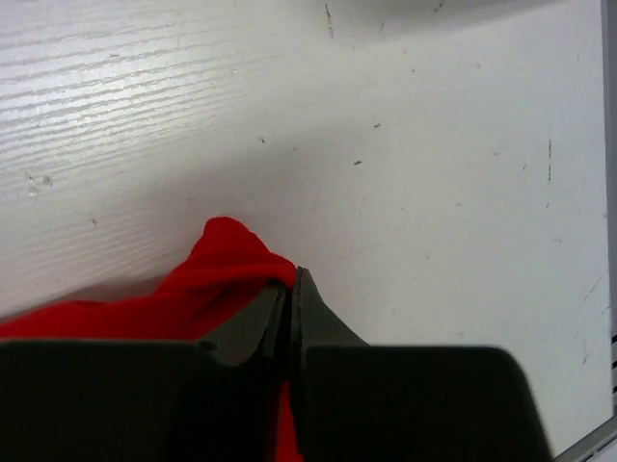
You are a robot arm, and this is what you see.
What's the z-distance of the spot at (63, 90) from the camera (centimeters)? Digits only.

14.6

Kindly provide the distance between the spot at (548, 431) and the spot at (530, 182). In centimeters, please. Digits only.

22.0

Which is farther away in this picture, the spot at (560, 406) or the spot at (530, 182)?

spot at (560, 406)

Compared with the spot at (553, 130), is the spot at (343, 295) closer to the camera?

Yes

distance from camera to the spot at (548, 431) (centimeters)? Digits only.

31.6

